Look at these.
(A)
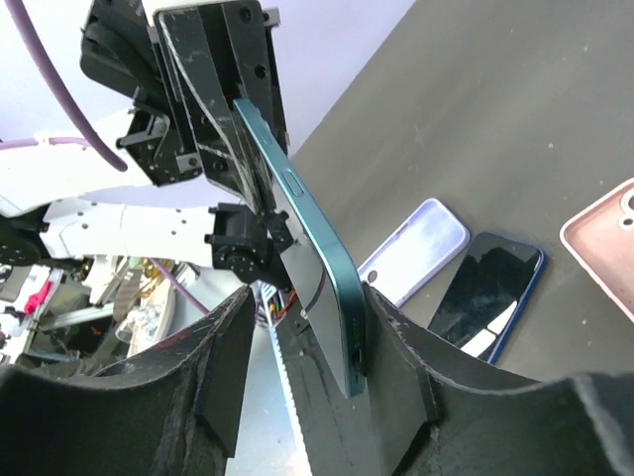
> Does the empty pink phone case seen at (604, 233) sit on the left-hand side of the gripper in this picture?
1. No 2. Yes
1
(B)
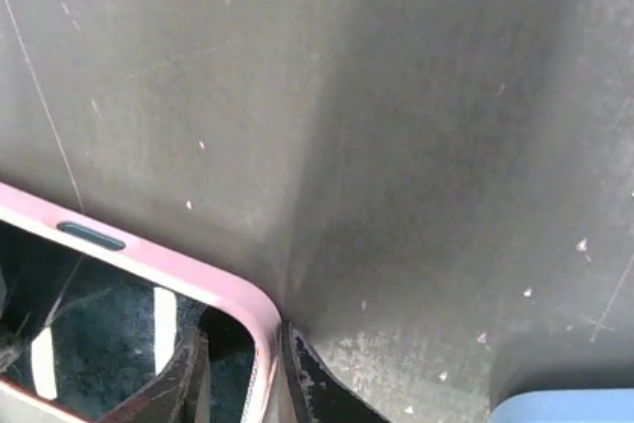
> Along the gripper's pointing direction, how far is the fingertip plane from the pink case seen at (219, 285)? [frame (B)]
0.2 inches
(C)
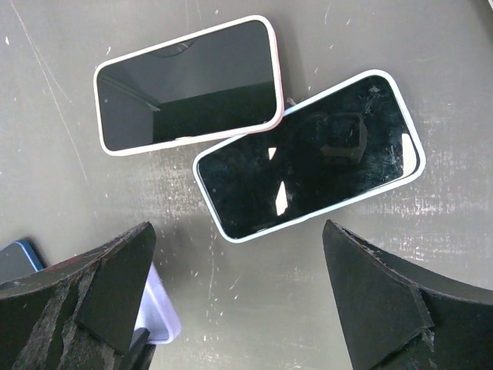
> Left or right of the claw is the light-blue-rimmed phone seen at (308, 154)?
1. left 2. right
2
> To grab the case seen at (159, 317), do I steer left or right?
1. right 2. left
2
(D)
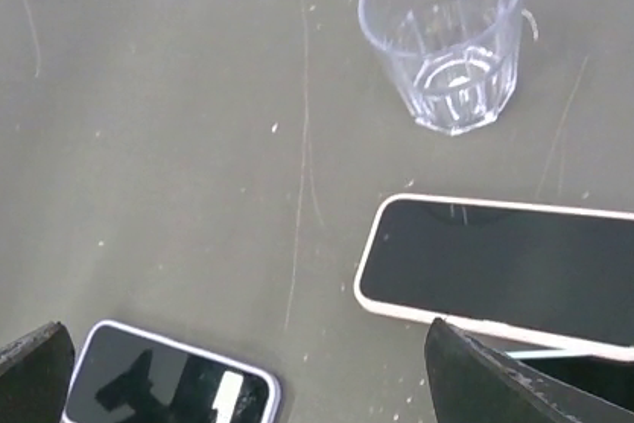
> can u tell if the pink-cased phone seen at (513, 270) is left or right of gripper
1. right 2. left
1
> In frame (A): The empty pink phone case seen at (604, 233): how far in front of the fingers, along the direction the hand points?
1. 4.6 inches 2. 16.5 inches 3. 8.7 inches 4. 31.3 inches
1
